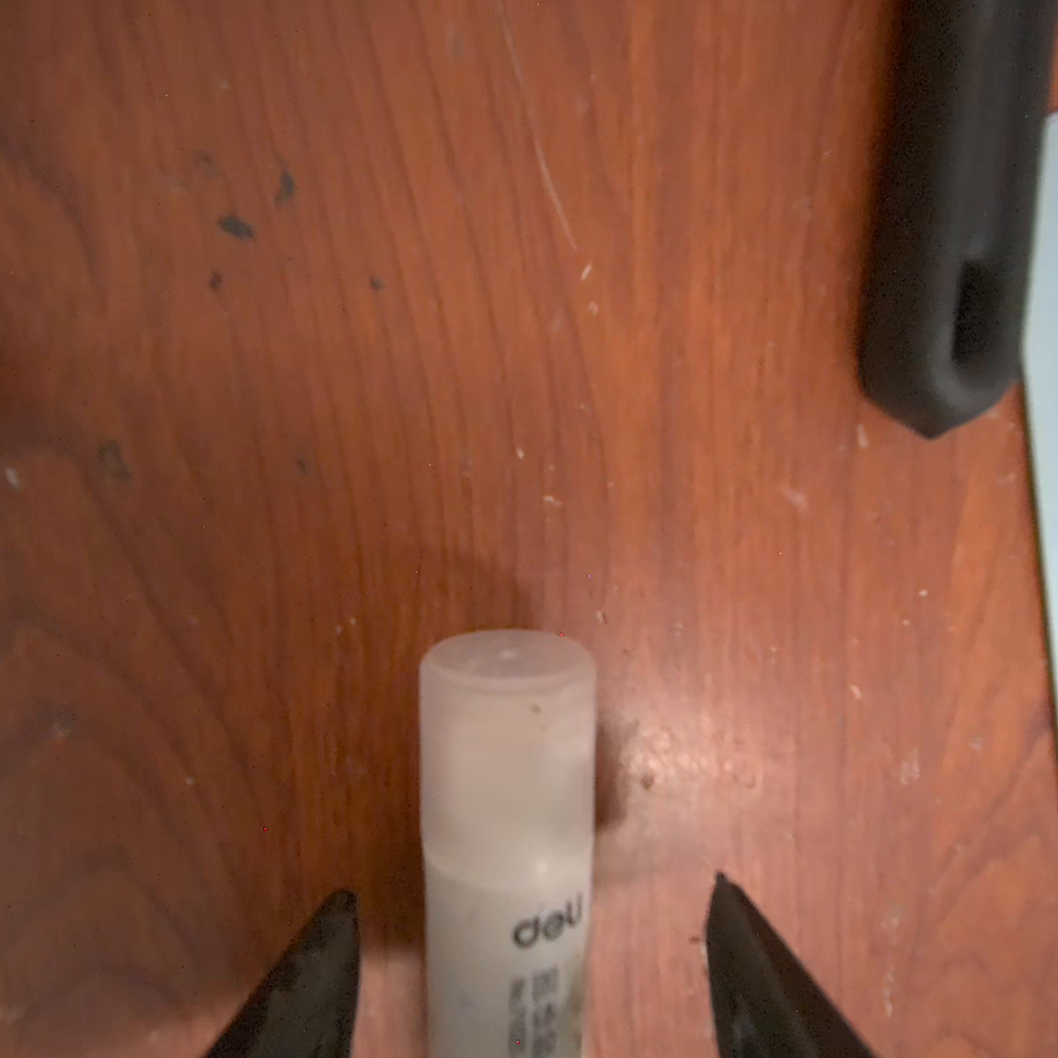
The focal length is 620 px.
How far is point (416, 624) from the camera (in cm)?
10.1
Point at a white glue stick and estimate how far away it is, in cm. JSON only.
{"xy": [494, 974], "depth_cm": 8.3}
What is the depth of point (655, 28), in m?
0.10
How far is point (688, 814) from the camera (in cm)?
11.9
